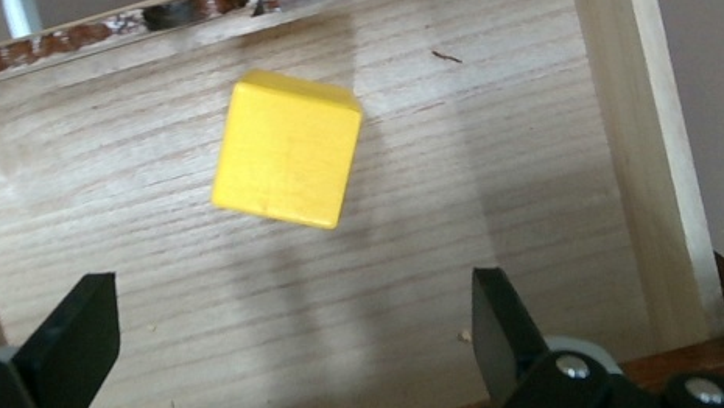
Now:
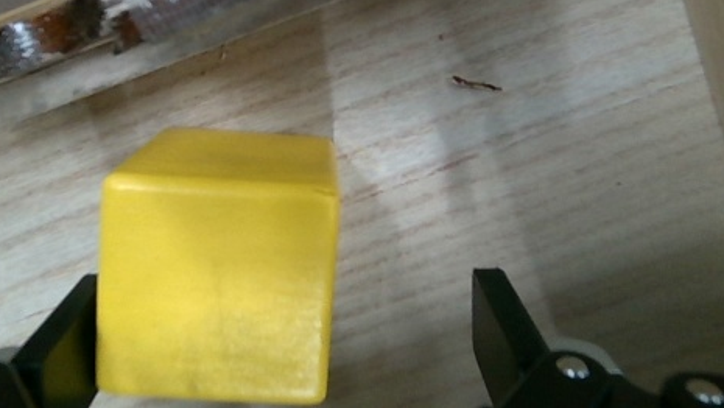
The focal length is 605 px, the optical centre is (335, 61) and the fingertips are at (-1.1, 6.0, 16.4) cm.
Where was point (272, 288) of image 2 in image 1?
[318, 158]
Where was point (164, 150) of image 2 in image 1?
[260, 77]
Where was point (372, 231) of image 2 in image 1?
[374, 146]
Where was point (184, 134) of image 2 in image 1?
[264, 73]
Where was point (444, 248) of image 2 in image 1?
[419, 160]
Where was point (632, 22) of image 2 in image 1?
[546, 27]
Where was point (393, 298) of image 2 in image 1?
[383, 190]
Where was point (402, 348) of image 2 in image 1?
[387, 223]
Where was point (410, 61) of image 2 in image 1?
[406, 40]
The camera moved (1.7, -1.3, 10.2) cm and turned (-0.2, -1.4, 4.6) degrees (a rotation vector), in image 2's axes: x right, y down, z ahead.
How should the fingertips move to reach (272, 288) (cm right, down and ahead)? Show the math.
Match in image 1: (318, 158)
Lens distortion: small
Corrected for the turn = (318, 158) rotated by (0.2, 1.4, -4.6) degrees = (341, 156)
Disparity in y = 156 - 288 = -132 px
Pixels from centre = 156 - 61 = 95 px
Depth = (focal length * move down - pixels from centre * move ahead) / disparity = (605 * (-1.3) - 95 * 10.2) / (-132) = (-786.5 - 969) / (-132) = -1755.5 / (-132) = 13.3 cm
Right of the camera = (x - centre x) * depth / focal length = (272 - 335) * 13.3 / 605 = -1.4 cm
Down from the camera = (y - centre y) * depth / focal length = (288 - 61) * 13.3 / 605 = 5.0 cm
From the fingertips = (right, down, depth) - fingertips = (-1.4, 5.0, 13.3) - (-1.1, 6.0, 16.4) = (-0.3, -1.0, -3.1) cm
Would the fingertips close on that exact spot? maybe
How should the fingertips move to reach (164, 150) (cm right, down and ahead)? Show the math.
Match in image 1: (260, 77)
Lens distortion: small
Corrected for the turn = (260, 77) rotated by (0.2, 1.4, -4.6) degrees = (276, 80)
Disparity in x = 276 - 164 = 112 px
Pixels from centre = 276 - 335 = -59 px
Depth = (focal length * move right - pixels from centre * move ahead) / disparity = (605 * 1.7 - (-59) * 10.2) / 112 = (1028.5 - (-601.8)) / 112 = 1630.3 / 112 = 14.6 cm
Right of the camera = (x - centre x) * depth / focal length = (164 - 335) * 14.6 / 605 = -4.1 cm
Down from the camera = (y - centre y) * depth / focal length = (150 - 61) * 14.6 / 605 = 2.1 cm
From the fingertips = (right, down, depth) - fingertips = (-4.1, 2.1, 14.6) - (-1.1, 6.0, 16.4) = (-3.0, -3.9, -1.8) cm
Would the fingertips close on that exact spot? no
